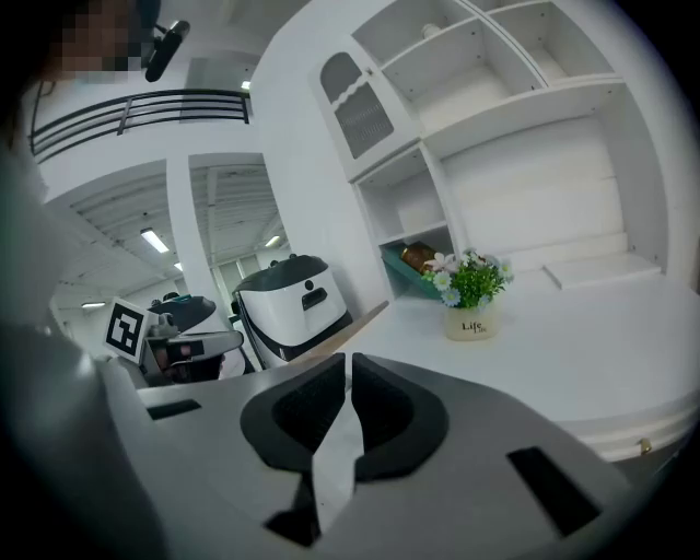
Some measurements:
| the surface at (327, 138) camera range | 84.3 centimeters |
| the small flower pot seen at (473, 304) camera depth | 26.9 centimeters |
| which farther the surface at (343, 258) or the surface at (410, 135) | the surface at (343, 258) |
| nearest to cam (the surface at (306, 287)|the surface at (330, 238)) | the surface at (306, 287) |
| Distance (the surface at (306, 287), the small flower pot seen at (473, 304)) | 70.9 centimeters |
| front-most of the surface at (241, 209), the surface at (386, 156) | the surface at (386, 156) |
